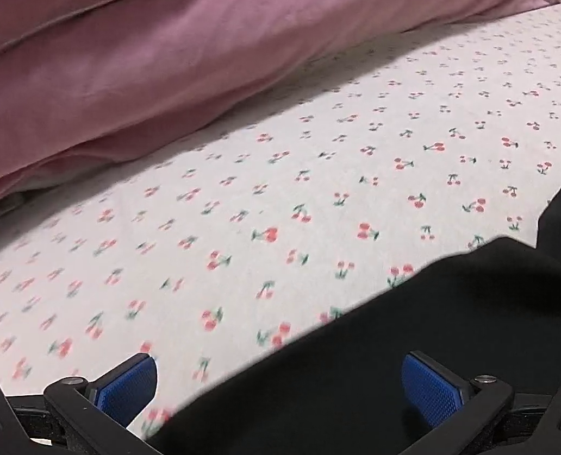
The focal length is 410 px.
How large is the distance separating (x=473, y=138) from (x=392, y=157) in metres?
0.071

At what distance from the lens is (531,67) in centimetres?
36.5

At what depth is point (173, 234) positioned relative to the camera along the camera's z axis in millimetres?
266

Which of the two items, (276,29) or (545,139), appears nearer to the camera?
(545,139)

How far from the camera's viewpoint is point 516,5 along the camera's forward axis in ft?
1.731

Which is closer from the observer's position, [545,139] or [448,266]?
[448,266]

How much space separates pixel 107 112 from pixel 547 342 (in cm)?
34.0

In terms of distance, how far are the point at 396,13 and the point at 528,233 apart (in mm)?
324

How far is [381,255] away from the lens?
21.9cm

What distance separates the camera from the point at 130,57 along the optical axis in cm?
29.9

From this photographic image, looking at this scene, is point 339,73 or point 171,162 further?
point 339,73

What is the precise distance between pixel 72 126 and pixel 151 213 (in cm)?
11.0

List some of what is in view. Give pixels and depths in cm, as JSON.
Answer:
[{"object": "cherry-print sheet", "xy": [282, 187], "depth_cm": 27.9}, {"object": "pink duvet", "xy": [173, 46], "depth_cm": 30.9}]

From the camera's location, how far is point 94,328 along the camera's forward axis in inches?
8.61

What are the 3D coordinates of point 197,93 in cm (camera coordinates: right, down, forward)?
(-7.2, -11.8, 33.8)

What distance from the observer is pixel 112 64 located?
0.295m

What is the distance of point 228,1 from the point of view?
323 mm

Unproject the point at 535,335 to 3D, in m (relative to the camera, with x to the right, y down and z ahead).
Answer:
(0.111, 0.045, 0.146)
